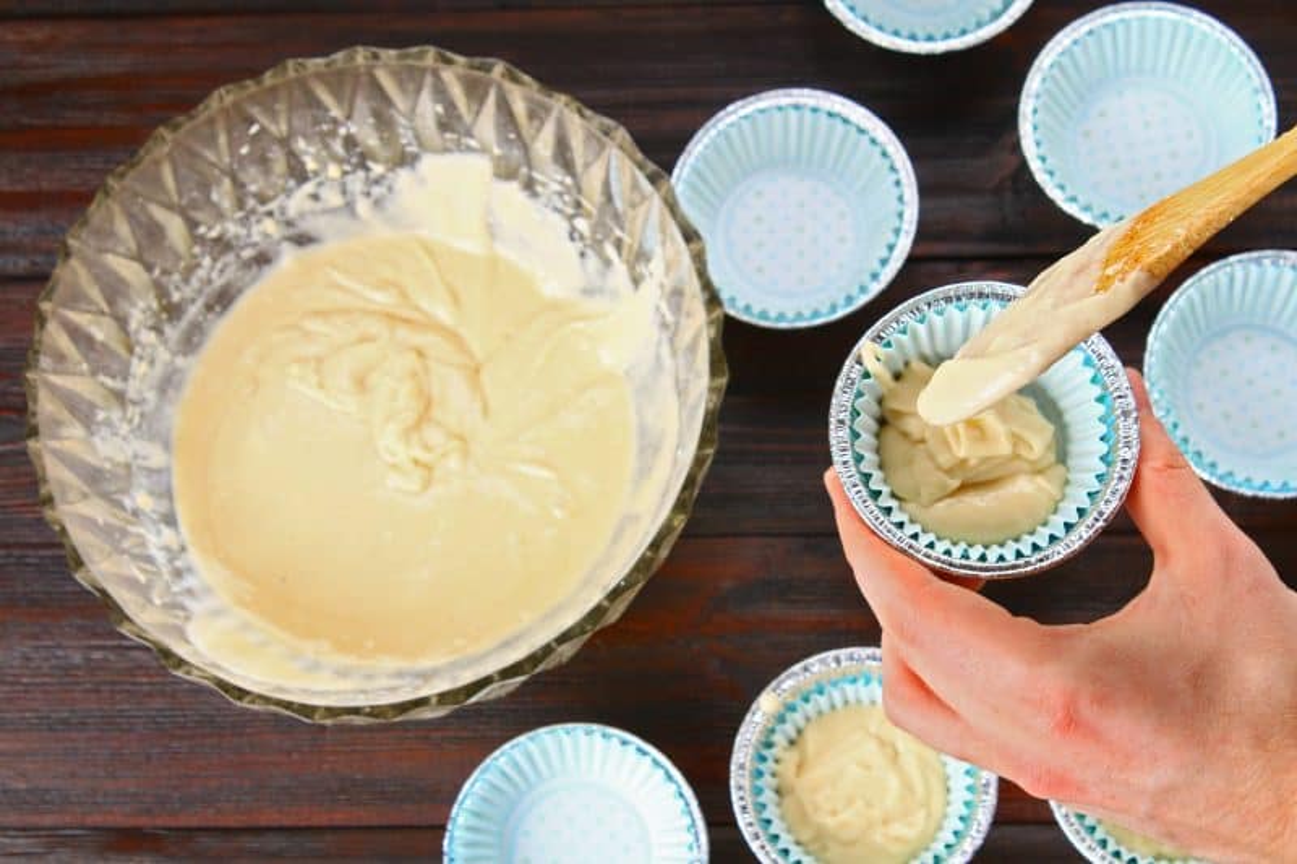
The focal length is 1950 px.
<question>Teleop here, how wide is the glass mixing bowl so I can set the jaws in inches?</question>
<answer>7.7 in</answer>
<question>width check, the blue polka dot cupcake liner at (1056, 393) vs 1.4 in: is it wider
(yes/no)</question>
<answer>Yes</answer>
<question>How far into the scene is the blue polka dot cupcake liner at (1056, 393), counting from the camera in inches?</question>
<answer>20.5 in</answer>
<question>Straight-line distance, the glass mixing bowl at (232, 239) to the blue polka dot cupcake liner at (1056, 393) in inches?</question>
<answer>9.4 in</answer>
